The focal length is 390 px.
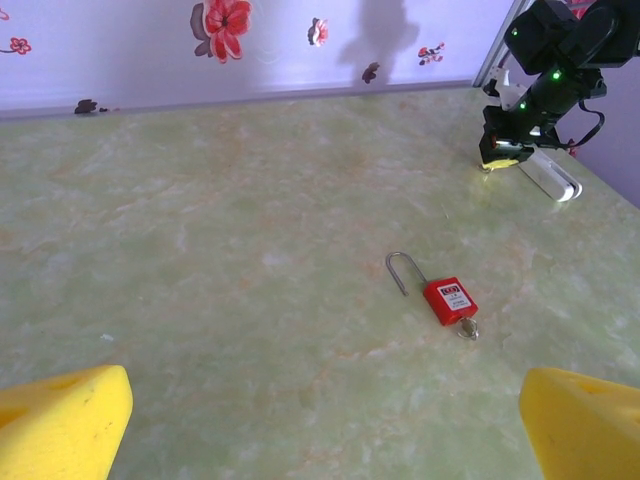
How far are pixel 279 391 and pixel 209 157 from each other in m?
0.33

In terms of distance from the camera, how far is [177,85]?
0.60 m

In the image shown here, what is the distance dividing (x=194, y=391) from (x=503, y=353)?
0.31 meters

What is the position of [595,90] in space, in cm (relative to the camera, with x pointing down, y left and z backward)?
(-17.0, -31.4, -44.4)

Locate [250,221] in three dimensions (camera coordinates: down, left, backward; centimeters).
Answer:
(-2.2, 8.2, -46.6)

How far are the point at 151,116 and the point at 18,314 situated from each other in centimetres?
32.9

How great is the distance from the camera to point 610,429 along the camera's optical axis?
6.7 cm

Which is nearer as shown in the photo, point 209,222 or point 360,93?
point 209,222

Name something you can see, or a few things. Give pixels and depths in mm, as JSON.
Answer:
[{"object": "padlock", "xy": [450, 301], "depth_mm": 418}]

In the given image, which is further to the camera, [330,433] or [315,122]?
[315,122]

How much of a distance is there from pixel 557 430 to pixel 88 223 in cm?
45.6

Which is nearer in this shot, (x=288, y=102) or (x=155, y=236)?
(x=155, y=236)

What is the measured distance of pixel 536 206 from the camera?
598 millimetres

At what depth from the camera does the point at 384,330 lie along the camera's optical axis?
403 mm

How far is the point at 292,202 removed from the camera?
50.2cm

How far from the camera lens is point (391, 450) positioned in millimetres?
327

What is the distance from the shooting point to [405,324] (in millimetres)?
413

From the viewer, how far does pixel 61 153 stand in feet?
1.58
